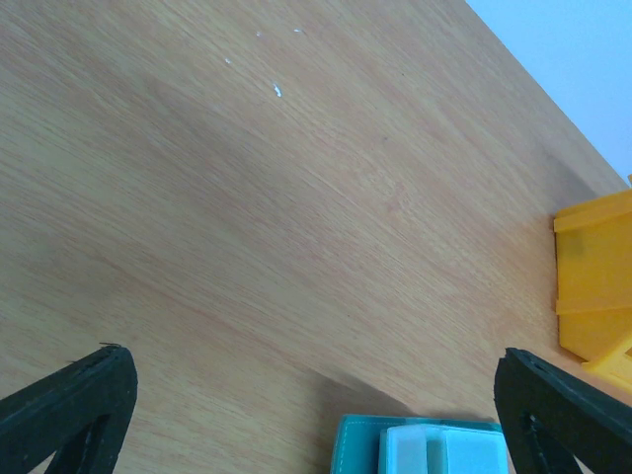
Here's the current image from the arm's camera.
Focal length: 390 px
Is the yellow bin at <593, 231> located on the left relative to the gripper in this image? Reply YES or NO.
=> NO
